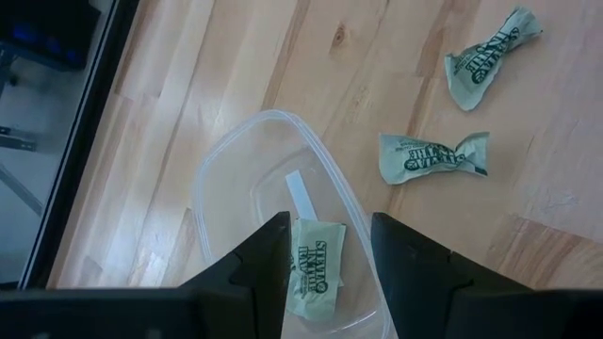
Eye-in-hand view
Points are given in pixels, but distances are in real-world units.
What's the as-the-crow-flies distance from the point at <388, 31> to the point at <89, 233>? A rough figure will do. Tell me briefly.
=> About 352 millimetres.
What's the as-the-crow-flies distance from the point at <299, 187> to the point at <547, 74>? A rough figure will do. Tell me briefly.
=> About 153 millimetres.
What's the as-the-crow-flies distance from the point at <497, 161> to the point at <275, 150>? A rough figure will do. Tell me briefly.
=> About 141 millimetres.
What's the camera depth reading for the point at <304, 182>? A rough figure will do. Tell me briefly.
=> The depth is 212 millimetres.
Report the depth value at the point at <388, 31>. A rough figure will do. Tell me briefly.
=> The depth is 199 millimetres.
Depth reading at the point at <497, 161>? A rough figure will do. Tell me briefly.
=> It's 159 millimetres away.
